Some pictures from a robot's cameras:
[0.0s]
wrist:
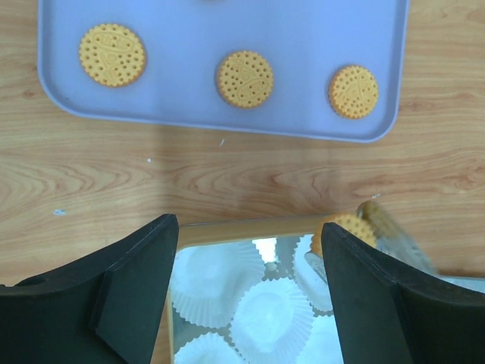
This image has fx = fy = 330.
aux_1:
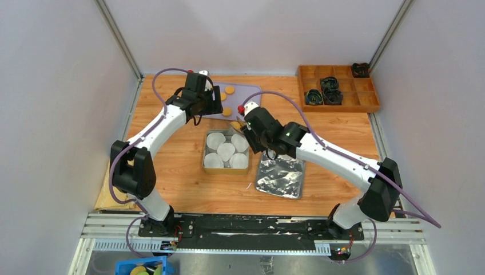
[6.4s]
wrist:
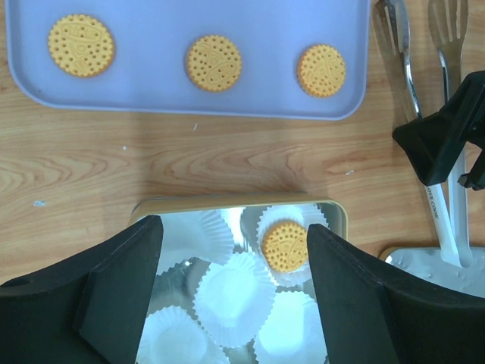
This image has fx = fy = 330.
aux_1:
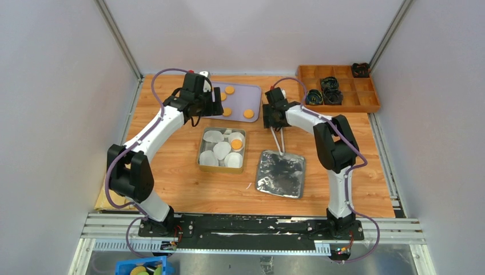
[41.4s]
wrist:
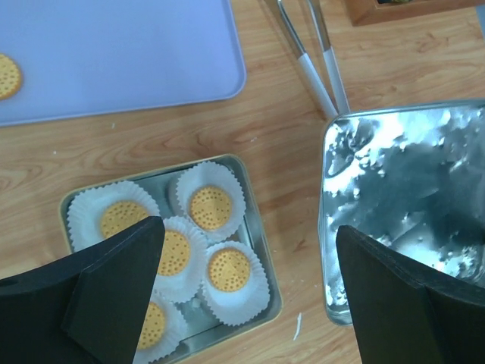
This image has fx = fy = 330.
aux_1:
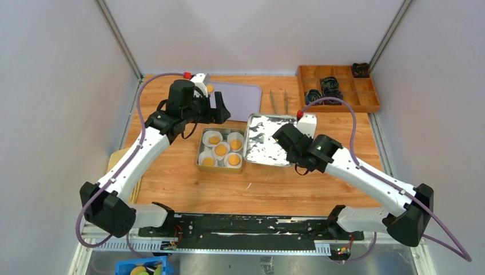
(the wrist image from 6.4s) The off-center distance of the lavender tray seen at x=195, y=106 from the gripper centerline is 3.7 centimeters to the left.
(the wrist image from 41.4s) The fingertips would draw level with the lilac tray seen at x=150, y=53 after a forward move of 27.5 centimeters.
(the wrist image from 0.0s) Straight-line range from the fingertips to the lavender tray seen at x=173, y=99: 16.6 centimeters.
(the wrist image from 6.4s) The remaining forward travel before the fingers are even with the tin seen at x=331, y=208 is 8.8 centimeters.
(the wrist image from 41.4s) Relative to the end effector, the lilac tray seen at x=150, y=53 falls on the left.
